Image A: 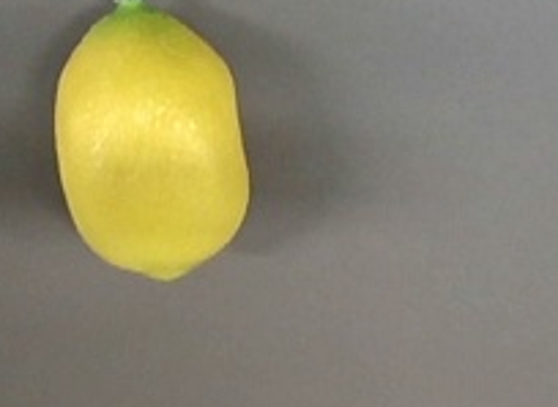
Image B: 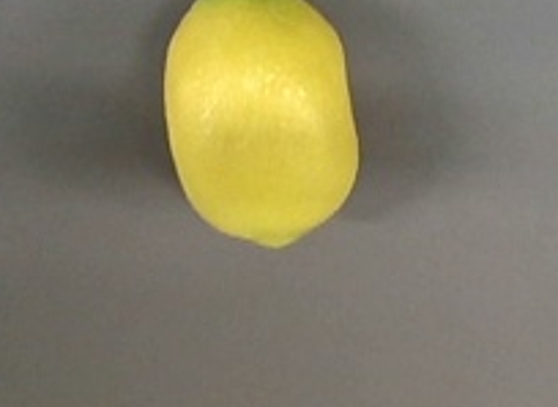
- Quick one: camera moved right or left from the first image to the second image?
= left
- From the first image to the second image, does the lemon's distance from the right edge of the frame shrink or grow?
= shrink
